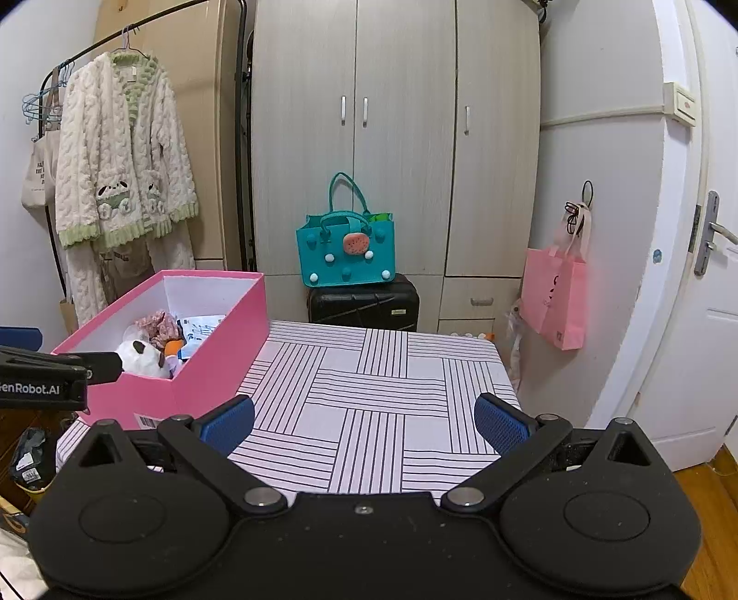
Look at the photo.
For this image, determine the depth of the bare striped tablecloth at x=383, y=383.
47.2 cm.
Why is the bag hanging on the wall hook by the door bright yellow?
The bag hanging on the wall hook by the door is actually pink, not yellow.
Tell me the distance from the camera to pixel x=176, y=285.
54.5 cm.
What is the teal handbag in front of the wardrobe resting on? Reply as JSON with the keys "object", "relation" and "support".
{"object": "teal handbag", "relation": "on", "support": "black suitcase"}
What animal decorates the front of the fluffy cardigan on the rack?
A panda
